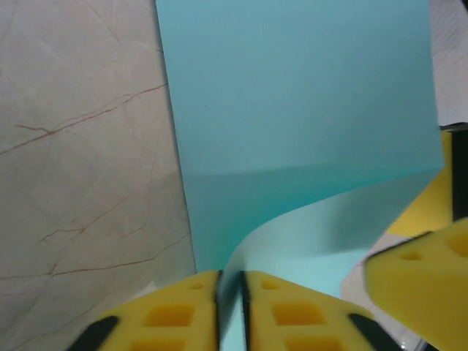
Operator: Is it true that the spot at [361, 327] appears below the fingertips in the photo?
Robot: yes
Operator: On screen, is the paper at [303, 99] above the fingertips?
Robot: yes
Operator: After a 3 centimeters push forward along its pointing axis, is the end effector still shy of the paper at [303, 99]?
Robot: yes
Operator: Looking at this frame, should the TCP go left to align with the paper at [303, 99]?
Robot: no
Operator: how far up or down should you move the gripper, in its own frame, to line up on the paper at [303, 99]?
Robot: 4.7 centimeters up
